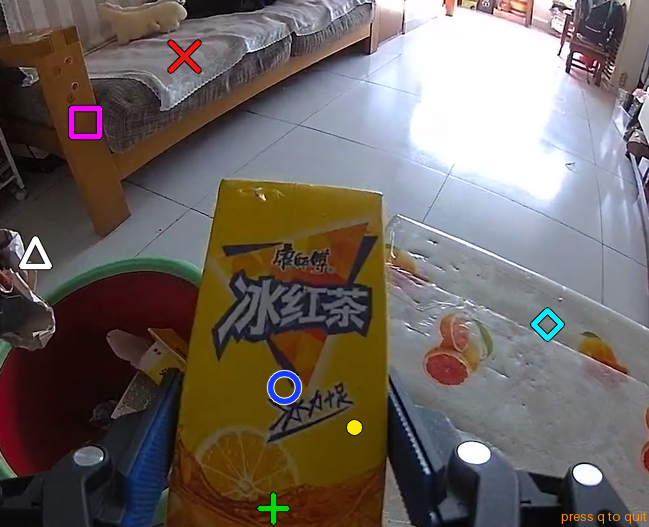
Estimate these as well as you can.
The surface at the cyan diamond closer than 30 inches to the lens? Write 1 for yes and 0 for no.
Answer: 1
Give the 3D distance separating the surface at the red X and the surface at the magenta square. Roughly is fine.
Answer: 15 inches
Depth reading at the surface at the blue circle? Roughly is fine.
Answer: 4 inches
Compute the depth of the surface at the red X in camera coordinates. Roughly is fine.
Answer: 41 inches
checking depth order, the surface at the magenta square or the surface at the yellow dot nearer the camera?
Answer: The surface at the yellow dot
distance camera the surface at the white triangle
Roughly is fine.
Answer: 39 inches
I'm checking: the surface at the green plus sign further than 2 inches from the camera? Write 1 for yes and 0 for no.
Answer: 1
